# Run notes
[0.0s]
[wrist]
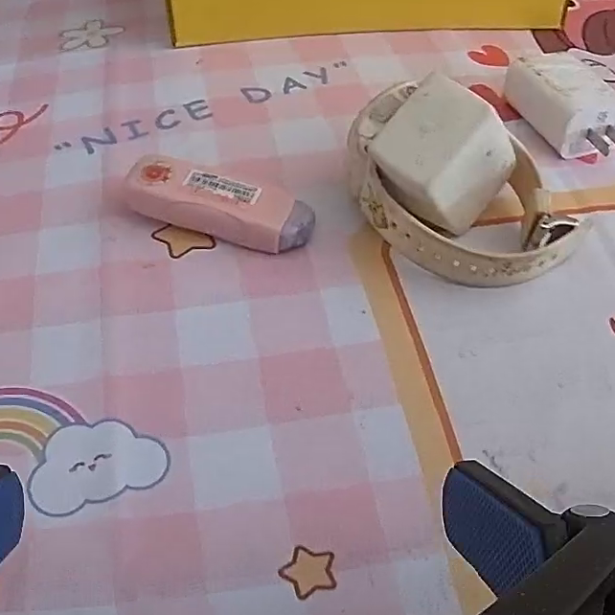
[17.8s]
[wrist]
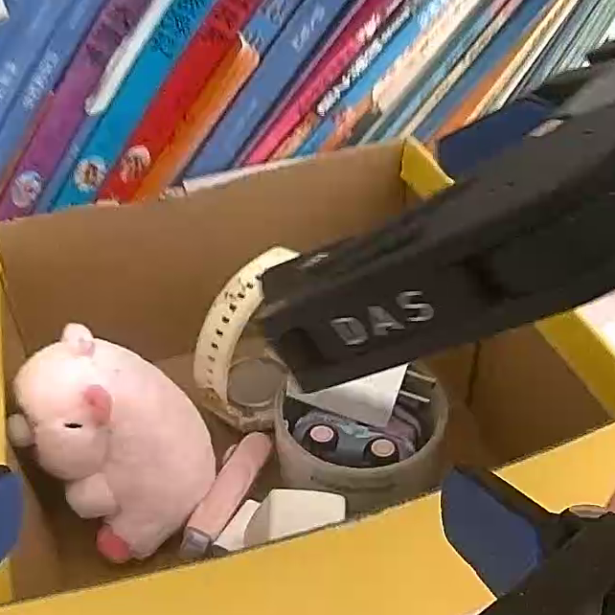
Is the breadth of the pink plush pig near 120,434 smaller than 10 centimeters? Yes.
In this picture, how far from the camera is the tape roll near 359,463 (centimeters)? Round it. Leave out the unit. 31
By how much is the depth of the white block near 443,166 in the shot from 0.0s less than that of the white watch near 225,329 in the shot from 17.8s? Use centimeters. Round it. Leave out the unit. 10
